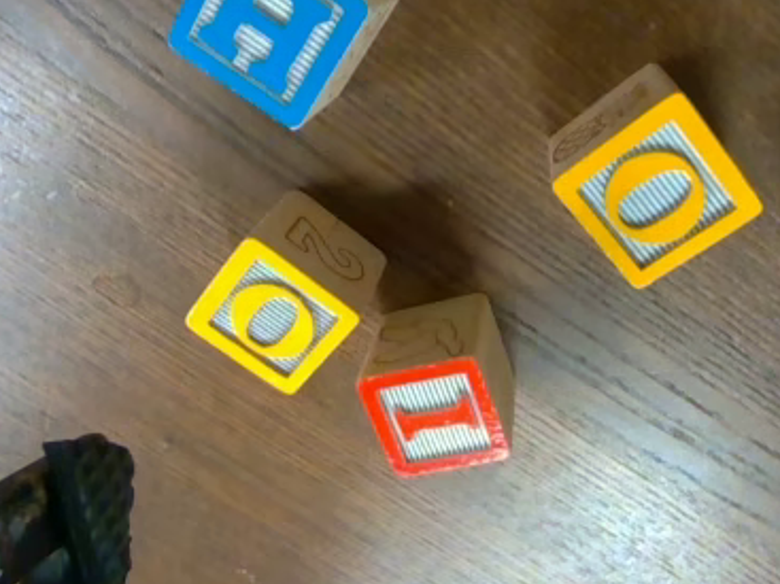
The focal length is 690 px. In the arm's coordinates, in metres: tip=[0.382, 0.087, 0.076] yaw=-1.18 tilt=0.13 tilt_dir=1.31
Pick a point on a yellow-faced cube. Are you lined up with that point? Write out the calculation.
Yellow-faced cube: at (651, 185)
Spot straight below the gripper: (502, 238)
Error right in the image ≈ 0.030 m
Error up in the image ≈ 0.026 m
Image right, in the arm's axes = (cos(yaw), sin(yaw)) = (cos(-1.18), sin(-1.18)) = (0.381, -0.925)
Image up, in the arm's axes = (-sin(yaw), cos(yaw)) = (0.925, 0.381)
Move = error right * image right + error up * image up = 0.030 * (0.381, -0.925) + 0.026 * (0.925, 0.381) = (0.035, -0.018) m
Target = tip + move = (0.382, 0.087) + (0.035, -0.018) = (0.417, 0.069) m
Length of the move = sqrt(0.035^2 + (-0.018)^2) = 0.039 m
Lined up (within 0.02 m)? 0.039 >= 0.02, so no
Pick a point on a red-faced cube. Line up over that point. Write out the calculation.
Red-faced cube: at (438, 381)
Spot straight below the gripper: (502, 238)
Error right in the image ≈ -0.012 m
Error up in the image ≈ -0.023 m
Image right, in the arm's axes = (cos(yaw), sin(yaw)) = (cos(-1.18), sin(-1.18)) = (0.381, -0.925)
Image up, in the arm's axes = (-sin(yaw), cos(yaw)) = (0.925, 0.381)
Move = error right * image right + error up * image up = -0.012 * (0.381, -0.925) + (-0.023) * (0.925, 0.381) = (-0.026, 0.002) m
Target = tip + move = (0.382, 0.087) + (-0.026, 0.002) = (0.356, 0.089) m
Length of the move = sqrt((-0.026)^2 + 0.002^2) = 0.026 m
Already lined up (within 0.02 m)? 0.026 >= 0.02, so no
